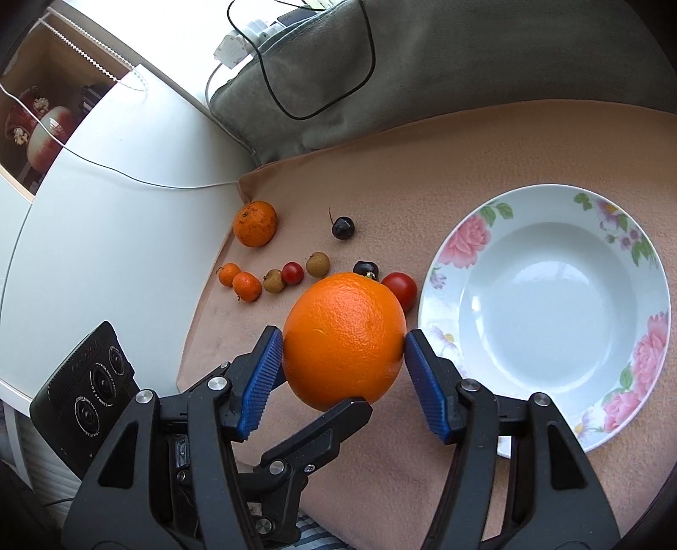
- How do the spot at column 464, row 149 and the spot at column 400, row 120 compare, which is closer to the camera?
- Going with the spot at column 464, row 149.
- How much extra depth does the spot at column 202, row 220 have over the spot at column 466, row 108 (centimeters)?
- Something like 19.6 cm.
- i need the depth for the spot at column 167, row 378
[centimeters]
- Depth: 37.0 cm.
